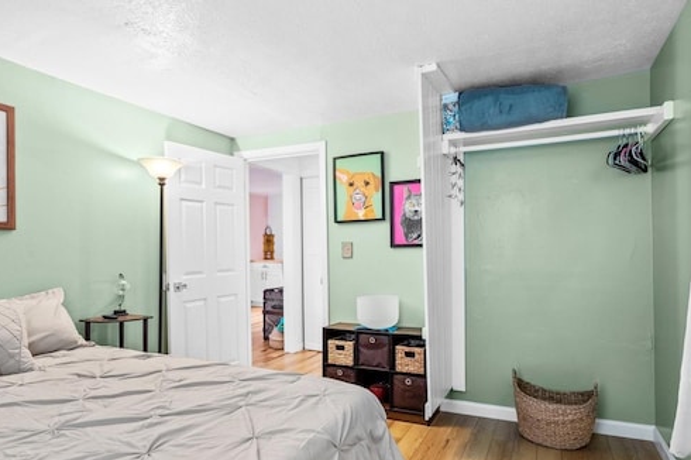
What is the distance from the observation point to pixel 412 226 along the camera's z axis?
355 cm

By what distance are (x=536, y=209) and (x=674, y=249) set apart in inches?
38.4

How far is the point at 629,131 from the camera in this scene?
2744mm

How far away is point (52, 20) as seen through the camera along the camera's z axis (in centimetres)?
219

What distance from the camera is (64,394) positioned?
1716 mm

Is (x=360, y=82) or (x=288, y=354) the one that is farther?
(x=288, y=354)

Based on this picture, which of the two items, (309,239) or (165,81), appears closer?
(165,81)

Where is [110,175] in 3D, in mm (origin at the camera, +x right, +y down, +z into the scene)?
(-1711, -393, 3176)

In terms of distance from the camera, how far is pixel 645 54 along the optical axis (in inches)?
103

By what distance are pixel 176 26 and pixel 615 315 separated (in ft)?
10.5

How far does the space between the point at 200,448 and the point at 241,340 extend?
9.43 feet

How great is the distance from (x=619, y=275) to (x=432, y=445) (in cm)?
170

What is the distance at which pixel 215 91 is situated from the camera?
10.2 ft

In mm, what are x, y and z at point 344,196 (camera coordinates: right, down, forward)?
(-3, -294, 3854)

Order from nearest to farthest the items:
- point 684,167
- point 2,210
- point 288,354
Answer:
point 684,167
point 2,210
point 288,354

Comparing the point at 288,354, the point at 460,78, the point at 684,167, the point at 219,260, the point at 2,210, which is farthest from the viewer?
the point at 288,354

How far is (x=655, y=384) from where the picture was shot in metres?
2.74

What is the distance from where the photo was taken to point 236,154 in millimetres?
4364

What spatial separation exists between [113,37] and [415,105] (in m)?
2.14

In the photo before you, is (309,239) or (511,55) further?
(309,239)

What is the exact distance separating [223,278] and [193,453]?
2.79 m

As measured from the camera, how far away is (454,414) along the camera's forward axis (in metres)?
3.30

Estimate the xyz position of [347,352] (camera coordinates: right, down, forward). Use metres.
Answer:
(0.02, 0.99, 3.44)
